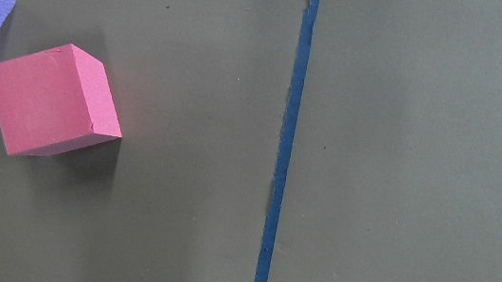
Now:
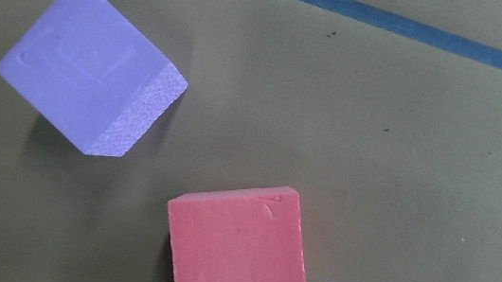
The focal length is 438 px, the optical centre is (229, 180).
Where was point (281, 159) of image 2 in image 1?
[95, 43]
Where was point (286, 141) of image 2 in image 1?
[96, 29]
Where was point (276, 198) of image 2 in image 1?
[57, 50]
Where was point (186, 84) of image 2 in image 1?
out of view
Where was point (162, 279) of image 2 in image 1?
hidden
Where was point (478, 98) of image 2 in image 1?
out of view
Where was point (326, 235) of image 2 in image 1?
[138, 95]
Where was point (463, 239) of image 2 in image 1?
[239, 79]
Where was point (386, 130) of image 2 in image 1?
[167, 7]
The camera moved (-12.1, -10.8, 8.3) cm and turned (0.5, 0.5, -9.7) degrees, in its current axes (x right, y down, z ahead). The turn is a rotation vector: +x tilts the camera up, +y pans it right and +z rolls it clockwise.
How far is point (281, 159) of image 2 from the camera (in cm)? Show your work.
Same point in image 1: (95, 43)
Lens distortion: small
Corrected for the turn = (95, 43) rotated by (-0.5, -0.5, 9.7) degrees = (116, 26)
Parallax in x = 116 - 281 = -165 px
Pixels from centre = 116 - 229 = -113 px
Depth = (focal length · move right - pixels from centre · move ahead) / parallax = (438 · (-12.1) - (-113) · 8.3) / (-165) = (-5299.8 - (-937.9)) / (-165) = -4361.9 / (-165) = 26.4 cm
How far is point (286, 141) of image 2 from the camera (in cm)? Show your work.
Same point in image 1: (96, 29)
Lens distortion: small
Corrected for the turn = (96, 29) rotated by (-0.5, -0.5, 9.7) degrees = (119, 12)
Parallax in x = 119 - 286 = -167 px
Pixels from centre = 119 - 229 = -110 px
Depth = (focal length · move right - pixels from centre · move ahead) / parallax = (438 · (-12.1) - (-110) · 8.3) / (-167) = (-5299.8 - (-913)) / (-167) = -4386.8 / (-167) = 26.3 cm
